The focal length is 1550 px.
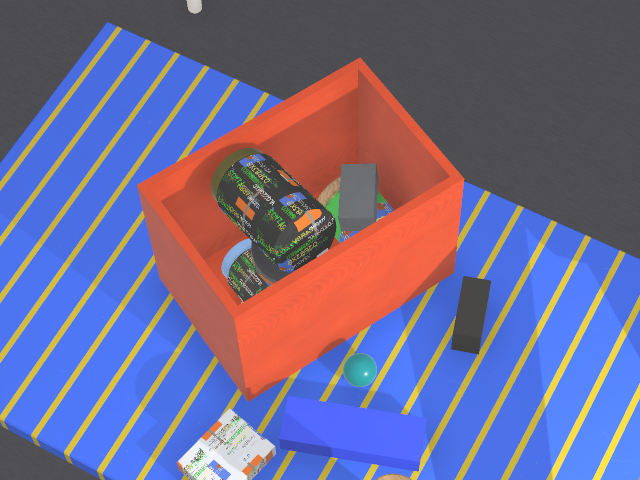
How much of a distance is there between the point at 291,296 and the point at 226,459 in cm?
22.1

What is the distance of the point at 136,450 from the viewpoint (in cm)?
178.9

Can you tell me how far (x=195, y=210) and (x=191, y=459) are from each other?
28.7 centimetres

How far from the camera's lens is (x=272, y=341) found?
1.726 metres

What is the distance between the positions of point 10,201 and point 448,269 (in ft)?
1.836

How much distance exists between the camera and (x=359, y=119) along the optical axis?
6.117 feet

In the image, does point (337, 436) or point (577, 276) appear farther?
point (577, 276)

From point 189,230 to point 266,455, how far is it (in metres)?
0.282

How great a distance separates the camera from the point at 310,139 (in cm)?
183.7

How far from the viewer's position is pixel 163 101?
2.027 metres

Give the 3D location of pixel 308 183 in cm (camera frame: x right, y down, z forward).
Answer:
(-1.4, -7.0, 191.7)

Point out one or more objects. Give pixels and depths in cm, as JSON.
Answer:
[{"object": "block", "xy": [352, 433], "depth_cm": 176.0}]

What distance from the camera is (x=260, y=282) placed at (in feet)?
5.902

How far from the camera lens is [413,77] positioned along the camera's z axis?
294.5cm

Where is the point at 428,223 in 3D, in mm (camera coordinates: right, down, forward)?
(122, -18, 1735)

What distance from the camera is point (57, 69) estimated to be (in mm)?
2975

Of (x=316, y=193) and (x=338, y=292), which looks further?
(x=316, y=193)

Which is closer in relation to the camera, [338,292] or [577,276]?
[338,292]
